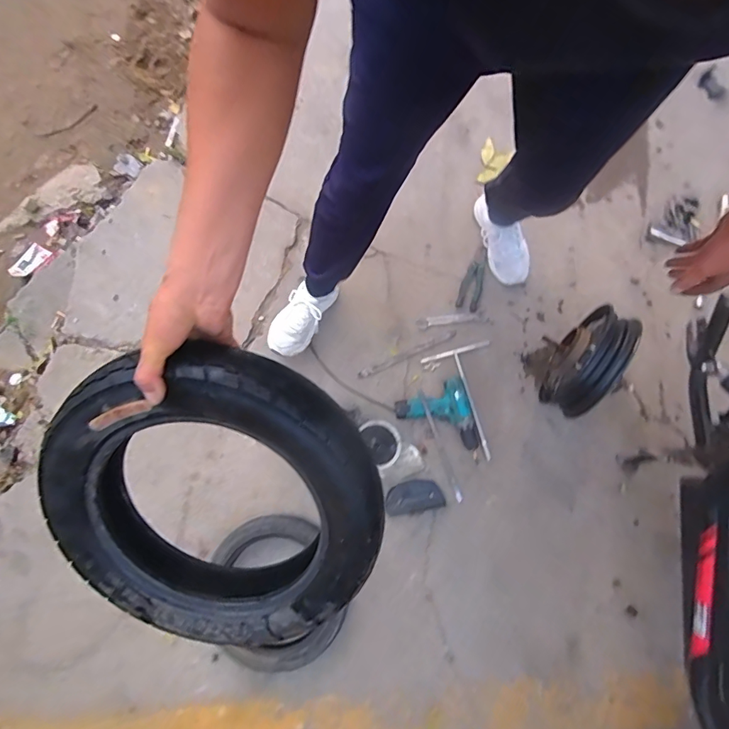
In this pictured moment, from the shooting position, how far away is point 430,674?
1030 mm

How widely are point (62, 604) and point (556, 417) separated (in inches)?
51.16

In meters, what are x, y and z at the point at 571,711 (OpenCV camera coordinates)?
(0.478, 0.802, 1.003)

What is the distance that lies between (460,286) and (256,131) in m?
0.890

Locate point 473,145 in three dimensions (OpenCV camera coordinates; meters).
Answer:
(0.311, -0.625, 1.241)

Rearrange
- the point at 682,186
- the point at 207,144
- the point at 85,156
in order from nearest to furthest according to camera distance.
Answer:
the point at 207,144, the point at 682,186, the point at 85,156

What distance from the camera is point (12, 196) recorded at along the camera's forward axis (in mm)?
1329

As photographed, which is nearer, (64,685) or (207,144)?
(207,144)

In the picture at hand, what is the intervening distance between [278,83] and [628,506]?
1.154m

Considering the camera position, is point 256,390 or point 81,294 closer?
point 256,390

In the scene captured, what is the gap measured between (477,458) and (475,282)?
1.519 feet

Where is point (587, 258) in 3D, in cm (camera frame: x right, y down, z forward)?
(60.4, -28.7, 117.4)

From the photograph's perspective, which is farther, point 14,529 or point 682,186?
point 682,186

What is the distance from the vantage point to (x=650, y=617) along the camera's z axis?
1010 mm

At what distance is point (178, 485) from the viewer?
111.2 centimetres

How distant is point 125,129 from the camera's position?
1.377 meters

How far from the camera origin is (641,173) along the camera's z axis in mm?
1195

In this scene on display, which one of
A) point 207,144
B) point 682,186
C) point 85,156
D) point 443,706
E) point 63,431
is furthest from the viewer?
point 85,156

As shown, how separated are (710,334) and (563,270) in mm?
421

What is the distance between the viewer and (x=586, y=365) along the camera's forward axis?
0.895 meters

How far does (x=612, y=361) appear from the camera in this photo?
87.1 centimetres

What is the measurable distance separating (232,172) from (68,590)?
45.80 inches

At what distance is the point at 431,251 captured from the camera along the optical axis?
1.210 meters
